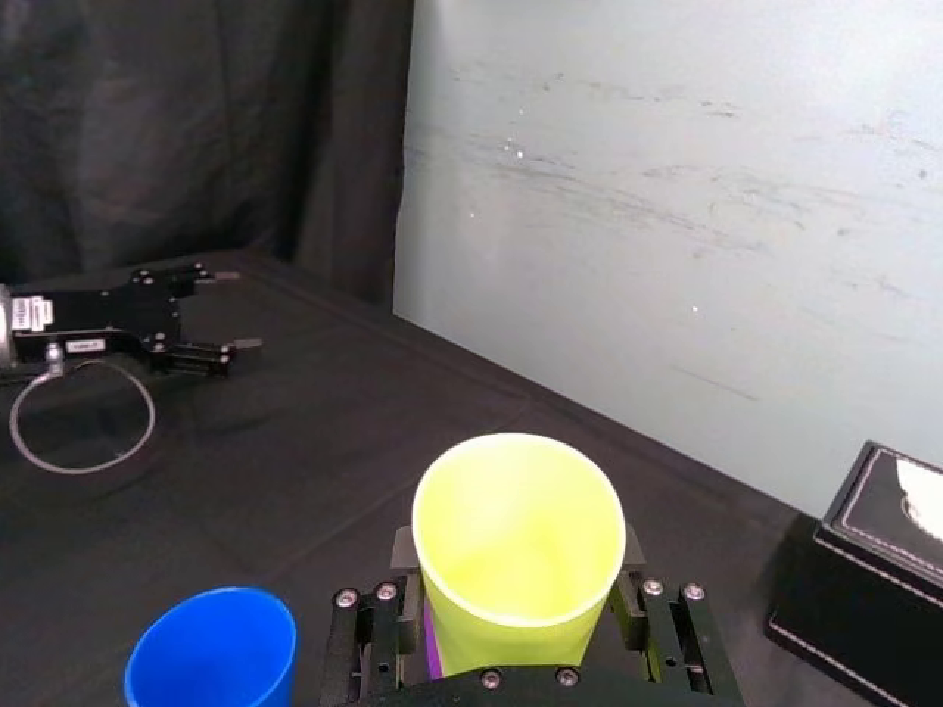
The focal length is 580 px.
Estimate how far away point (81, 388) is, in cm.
52.9
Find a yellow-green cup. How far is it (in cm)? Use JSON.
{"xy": [519, 522], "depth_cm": 18.5}
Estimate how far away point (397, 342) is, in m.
0.67
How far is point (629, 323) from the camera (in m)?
0.82
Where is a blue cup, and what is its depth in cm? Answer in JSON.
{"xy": [221, 651], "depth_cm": 27.1}
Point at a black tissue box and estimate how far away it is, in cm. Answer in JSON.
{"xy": [859, 603], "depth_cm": 31.8}
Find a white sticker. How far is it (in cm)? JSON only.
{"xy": [83, 345], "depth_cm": 38.2}
